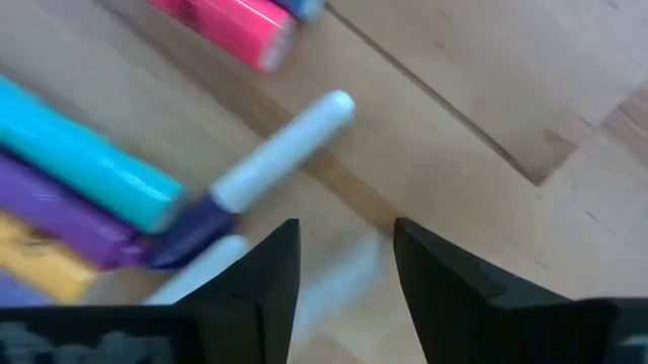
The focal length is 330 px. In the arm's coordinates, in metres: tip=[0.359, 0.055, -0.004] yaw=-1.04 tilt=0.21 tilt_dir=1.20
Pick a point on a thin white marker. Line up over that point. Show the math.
Thin white marker: pixel (285, 152)
Where the gripper would land: (355, 233)
Error right in the picture ≈ -0.023 m
Error up in the picture ≈ 0.028 m
Picture right, in the arm's axes = (cos(yaw), sin(yaw)) = (cos(-1.04), sin(-1.04)) = (0.506, -0.862)
Picture up, in the arm's axes = (-sin(yaw), cos(yaw)) = (0.862, 0.506)
Move = error right · picture right + error up · picture up = -0.023 · (0.506, -0.862) + 0.028 · (0.862, 0.506) = (0.012, 0.034) m
Target = tip + move = (0.359, 0.055) + (0.012, 0.034) = (0.371, 0.089) m
Length of the move = √(0.012² + 0.034²) = 0.036 m
Lined up before moving (within 0.02 m)? 0.036 ≥ 0.02, so no
